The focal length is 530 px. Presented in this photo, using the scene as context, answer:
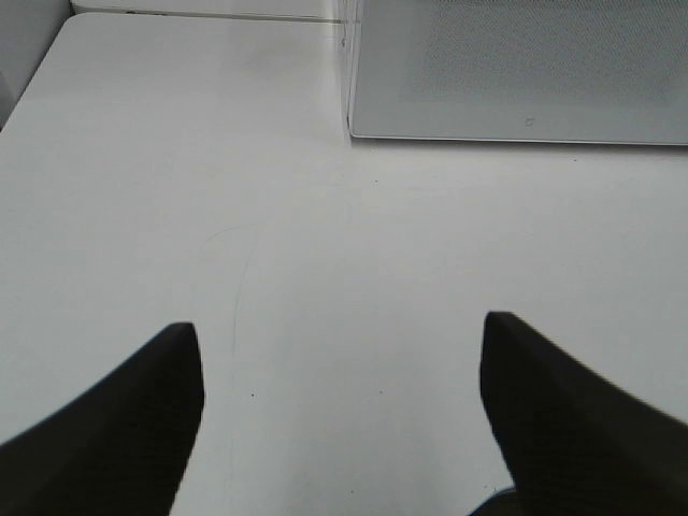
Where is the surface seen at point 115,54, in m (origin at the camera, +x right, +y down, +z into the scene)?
(-0.257, -0.204, 0.607)

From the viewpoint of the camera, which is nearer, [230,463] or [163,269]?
[230,463]

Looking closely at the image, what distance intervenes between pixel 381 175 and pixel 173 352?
0.395 metres

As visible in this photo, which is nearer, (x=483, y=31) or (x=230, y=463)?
(x=230, y=463)

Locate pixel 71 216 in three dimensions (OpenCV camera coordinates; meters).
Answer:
(-0.222, -0.015, 0.439)

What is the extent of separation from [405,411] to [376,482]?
47 mm

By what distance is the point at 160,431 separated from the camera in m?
0.097

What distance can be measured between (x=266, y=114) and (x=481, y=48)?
0.726ft

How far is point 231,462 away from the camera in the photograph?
12.42 inches

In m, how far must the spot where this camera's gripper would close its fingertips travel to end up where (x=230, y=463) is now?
0.230

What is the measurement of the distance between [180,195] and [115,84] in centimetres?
19.2

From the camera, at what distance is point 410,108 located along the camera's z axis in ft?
1.565

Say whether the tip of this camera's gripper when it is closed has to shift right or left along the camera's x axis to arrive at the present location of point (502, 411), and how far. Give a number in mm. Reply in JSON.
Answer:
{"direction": "right", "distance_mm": 33}

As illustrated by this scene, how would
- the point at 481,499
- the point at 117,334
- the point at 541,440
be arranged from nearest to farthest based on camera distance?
the point at 541,440 < the point at 481,499 < the point at 117,334

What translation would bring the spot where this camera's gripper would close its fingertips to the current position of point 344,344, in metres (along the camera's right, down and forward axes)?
(0.002, 0.045, 0.248)

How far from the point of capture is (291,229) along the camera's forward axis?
17.28 inches

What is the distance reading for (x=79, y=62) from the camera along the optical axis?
1.948ft

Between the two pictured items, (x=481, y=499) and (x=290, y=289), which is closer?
(x=481, y=499)

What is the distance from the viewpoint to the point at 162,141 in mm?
508

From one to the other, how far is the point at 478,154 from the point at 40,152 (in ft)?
1.334

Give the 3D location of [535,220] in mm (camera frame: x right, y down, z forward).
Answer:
(164, -12, 451)

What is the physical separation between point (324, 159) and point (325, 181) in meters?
0.030

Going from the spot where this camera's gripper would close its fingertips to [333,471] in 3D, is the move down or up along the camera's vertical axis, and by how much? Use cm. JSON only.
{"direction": "down", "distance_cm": 10.7}

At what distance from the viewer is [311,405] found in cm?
34.0

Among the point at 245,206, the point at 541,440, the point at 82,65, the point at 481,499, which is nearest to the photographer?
the point at 541,440

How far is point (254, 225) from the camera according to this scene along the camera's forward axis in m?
0.440

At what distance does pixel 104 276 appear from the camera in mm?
400
